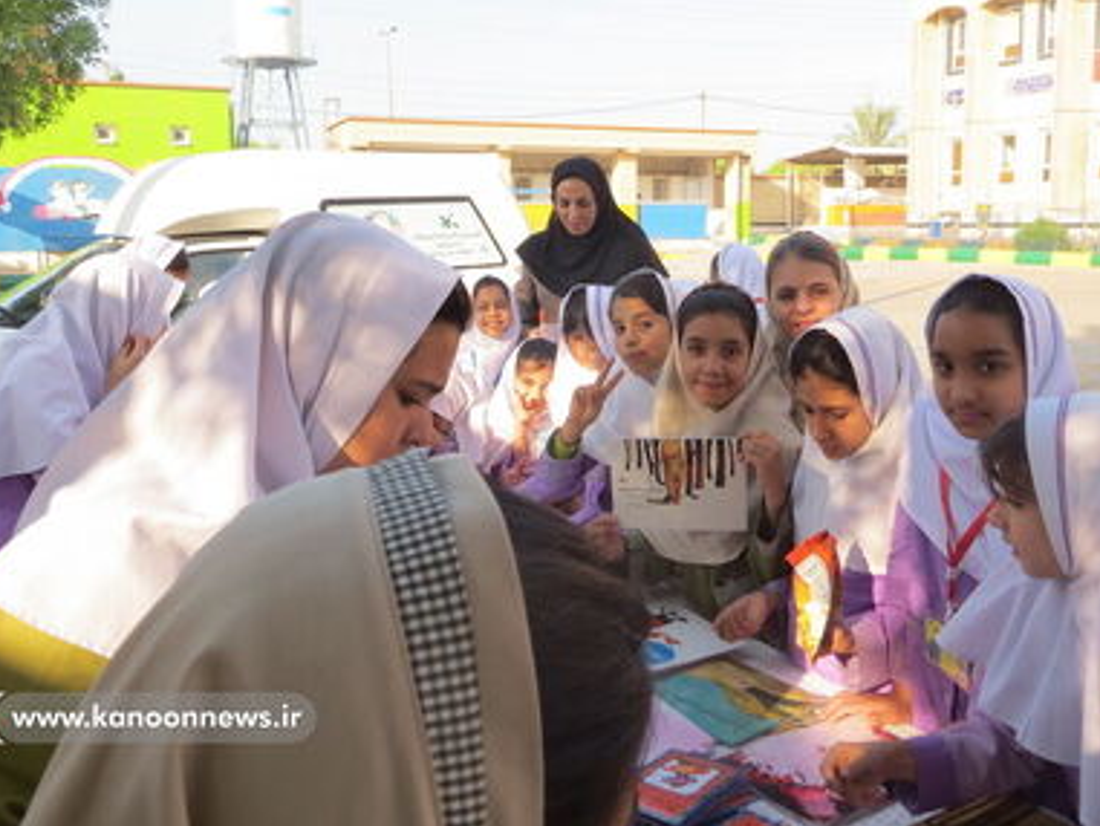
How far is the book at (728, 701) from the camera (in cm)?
207.6
